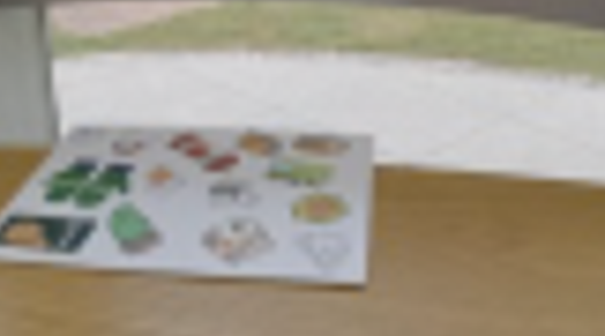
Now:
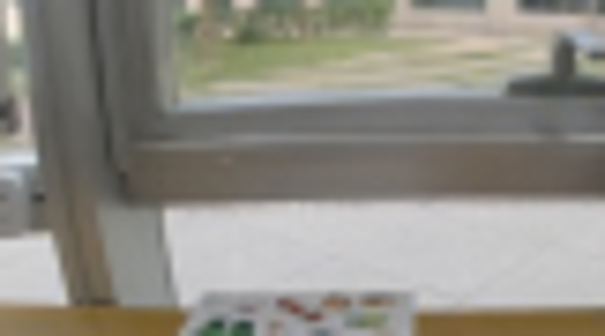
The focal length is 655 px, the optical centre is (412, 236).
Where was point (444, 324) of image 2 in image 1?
[417, 187]
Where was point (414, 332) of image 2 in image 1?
[371, 196]
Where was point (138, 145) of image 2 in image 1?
out of view
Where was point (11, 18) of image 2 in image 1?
out of view
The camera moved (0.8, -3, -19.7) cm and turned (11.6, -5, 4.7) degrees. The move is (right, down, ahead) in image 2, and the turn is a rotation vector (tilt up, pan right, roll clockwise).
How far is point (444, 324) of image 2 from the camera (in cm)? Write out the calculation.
In image 1: (417, 187)
Lens distortion: small
Without the rotation = (417, 187) rotated by (-11.6, 5, -4.7) degrees = (476, 318)
Disparity in x = 476 − 444 = 32 px
Pixels from centre = 476 − 412 = 64 px
Depth = (focal length × move right − pixels from centre × move ahead) ÷ disparity = (655 × 0.8 − 64 × (-19.7)) ÷ 32 = (524 − (-1260.8)) ÷ 32 = 1784.8 ÷ 32 = 55.8 cm
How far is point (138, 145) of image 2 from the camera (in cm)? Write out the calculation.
In image 1: out of view, so can't triangulate
Depth by eye ≈ 61.7 cm
